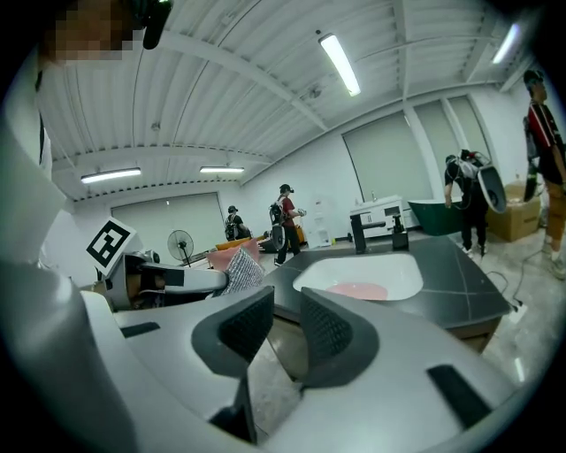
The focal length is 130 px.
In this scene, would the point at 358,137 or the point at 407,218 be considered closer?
the point at 407,218

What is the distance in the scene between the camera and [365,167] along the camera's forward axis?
262.0 centimetres

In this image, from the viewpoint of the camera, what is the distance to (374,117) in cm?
215.9

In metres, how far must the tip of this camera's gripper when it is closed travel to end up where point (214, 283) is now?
0.088

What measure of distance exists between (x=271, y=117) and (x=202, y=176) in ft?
9.128

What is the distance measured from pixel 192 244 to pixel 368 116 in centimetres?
524.8

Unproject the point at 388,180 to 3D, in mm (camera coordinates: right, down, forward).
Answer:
(2230, -933, 2372)

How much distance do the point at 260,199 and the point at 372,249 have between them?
13.864 ft

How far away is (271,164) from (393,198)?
10.798 ft

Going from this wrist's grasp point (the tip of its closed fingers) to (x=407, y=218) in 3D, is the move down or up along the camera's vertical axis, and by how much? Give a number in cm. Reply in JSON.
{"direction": "up", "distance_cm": 16.0}

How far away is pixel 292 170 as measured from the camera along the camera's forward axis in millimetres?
3627

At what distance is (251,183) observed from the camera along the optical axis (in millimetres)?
4622

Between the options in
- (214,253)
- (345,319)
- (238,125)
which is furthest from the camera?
(238,125)

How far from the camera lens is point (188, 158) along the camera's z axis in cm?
248.0

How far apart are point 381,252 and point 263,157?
3875 millimetres

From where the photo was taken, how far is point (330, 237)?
3.203 meters

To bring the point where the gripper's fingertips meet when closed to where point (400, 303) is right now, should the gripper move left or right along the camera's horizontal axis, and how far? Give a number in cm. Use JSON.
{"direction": "right", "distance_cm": 28.0}

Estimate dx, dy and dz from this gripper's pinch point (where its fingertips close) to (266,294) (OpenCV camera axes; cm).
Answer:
(-0.6, -0.1, -1.4)

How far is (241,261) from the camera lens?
18.5 centimetres

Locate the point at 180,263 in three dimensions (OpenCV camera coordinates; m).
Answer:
(-3.059, 1.172, 3.298)

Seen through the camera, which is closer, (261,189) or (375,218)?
(375,218)

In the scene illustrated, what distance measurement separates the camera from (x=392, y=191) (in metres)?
2.370

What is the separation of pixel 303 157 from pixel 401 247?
346.0 centimetres

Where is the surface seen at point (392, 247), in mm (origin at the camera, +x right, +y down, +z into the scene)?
(469, 103, 488)

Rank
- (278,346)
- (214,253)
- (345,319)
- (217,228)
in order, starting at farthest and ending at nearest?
(217,228) → (214,253) → (278,346) → (345,319)

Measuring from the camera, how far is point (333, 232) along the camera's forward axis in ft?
10.562
